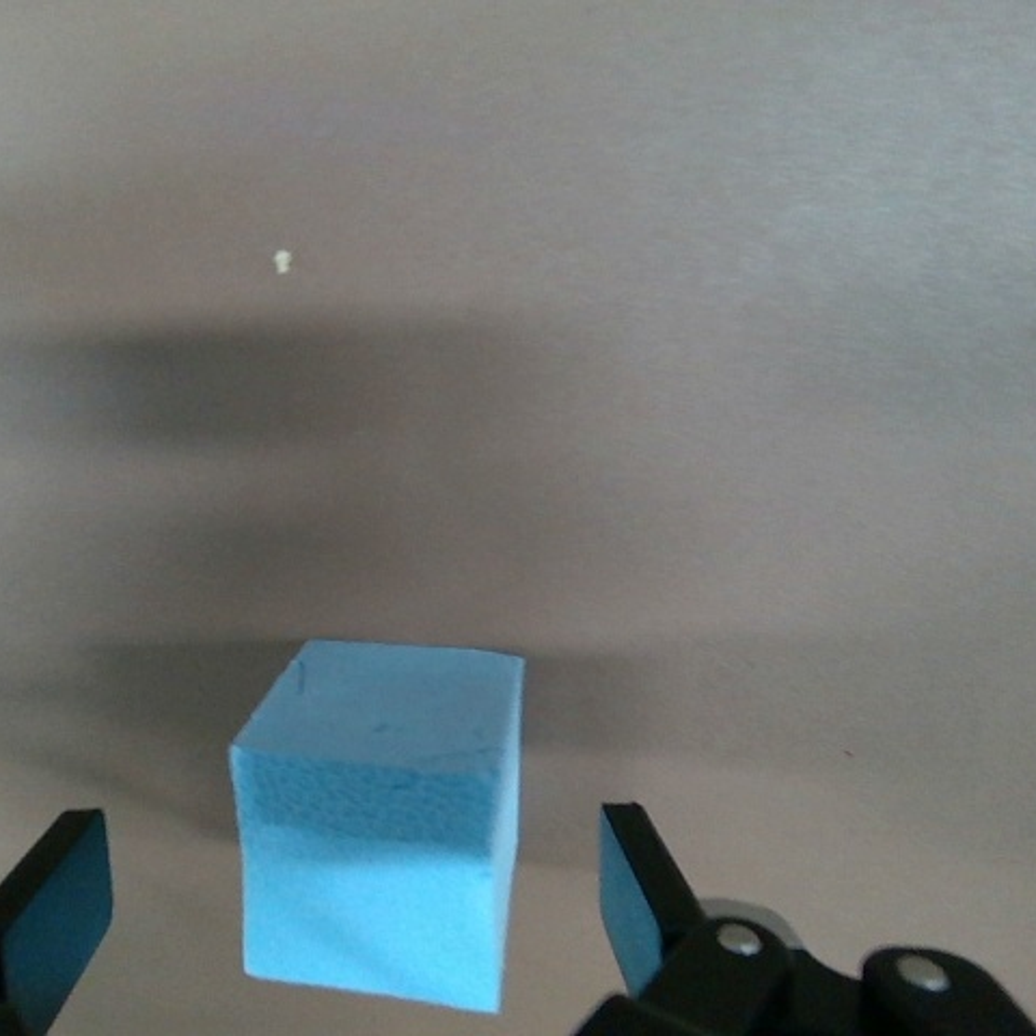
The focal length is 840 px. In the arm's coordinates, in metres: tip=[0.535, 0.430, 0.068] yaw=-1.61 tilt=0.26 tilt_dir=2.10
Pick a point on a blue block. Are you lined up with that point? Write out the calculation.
Blue block: pixel (380, 849)
Going straight down, the gripper lands at: (357, 821)
Error right in the image ≈ 0.005 m
Error up in the image ≈ -0.006 m
Image right, in the arm's axes = (cos(yaw), sin(yaw)) = (cos(-1.61), sin(-1.61)) = (-0.039, -0.999)
Image up, in the arm's axes = (-sin(yaw), cos(yaw)) = (0.999, -0.039)
Move = error right * image right + error up * image up = 0.005 * (-0.039, -0.999) + (-0.006) * (0.999, -0.039) = (-0.006, -0.005) m
Goal = tip + move = (0.535, 0.430) + (-0.006, -0.005) = (0.529, 0.425) m
Distance to move = sqrt((-0.006)^2 + (-0.005)^2) = 0.008 m
Lined up (within 0.02 m)? 0.008 < 0.02, so yes
